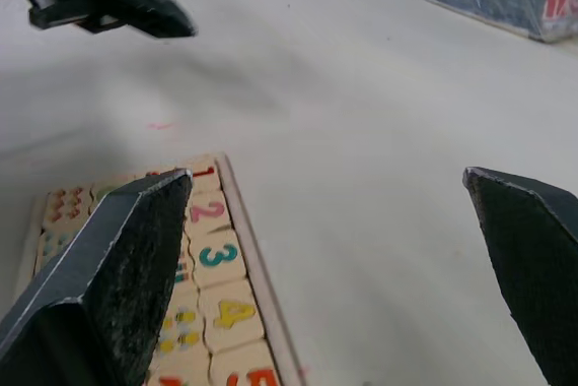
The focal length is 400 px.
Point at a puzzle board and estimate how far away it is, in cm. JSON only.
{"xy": [223, 350], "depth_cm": 18.4}
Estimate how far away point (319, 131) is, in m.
0.324
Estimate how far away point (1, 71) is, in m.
0.413
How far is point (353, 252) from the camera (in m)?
0.231
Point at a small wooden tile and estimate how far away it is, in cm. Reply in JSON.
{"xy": [227, 305], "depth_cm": 20.1}
